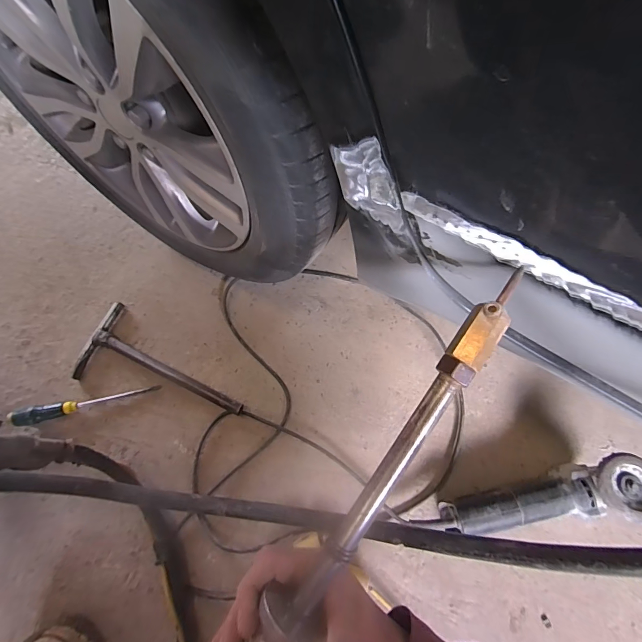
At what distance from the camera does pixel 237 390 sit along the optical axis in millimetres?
649

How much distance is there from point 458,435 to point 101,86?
2.343 ft

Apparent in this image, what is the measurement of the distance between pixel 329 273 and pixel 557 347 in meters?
0.470

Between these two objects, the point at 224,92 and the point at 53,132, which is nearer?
the point at 224,92

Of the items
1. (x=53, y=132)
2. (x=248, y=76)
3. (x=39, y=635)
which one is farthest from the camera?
(x=53, y=132)

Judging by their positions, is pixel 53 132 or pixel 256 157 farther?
pixel 53 132

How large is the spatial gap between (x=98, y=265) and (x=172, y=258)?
0.155 meters

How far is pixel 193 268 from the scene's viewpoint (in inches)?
29.06

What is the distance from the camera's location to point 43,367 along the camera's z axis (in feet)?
2.205

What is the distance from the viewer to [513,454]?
61.4 centimetres

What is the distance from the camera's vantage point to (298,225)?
0.402 metres

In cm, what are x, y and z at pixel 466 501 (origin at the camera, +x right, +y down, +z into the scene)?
(22.0, 27.2, 54.4)

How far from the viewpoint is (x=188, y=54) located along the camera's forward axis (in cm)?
27.7

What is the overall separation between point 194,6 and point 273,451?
0.568 metres

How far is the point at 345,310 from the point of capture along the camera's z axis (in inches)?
27.67

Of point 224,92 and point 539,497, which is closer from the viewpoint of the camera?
point 224,92

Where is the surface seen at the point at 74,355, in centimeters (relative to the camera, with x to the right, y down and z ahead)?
(-46.7, 6.5, 67.3)

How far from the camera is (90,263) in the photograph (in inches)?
29.47

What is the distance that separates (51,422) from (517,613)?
79.9 cm

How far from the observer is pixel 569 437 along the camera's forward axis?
61.3cm

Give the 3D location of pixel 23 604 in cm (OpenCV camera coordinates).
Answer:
(-44.8, 42.7, 53.6)

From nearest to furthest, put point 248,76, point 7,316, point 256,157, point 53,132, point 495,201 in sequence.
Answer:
point 495,201 < point 248,76 < point 256,157 < point 53,132 < point 7,316

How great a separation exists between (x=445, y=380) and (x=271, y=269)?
341 millimetres
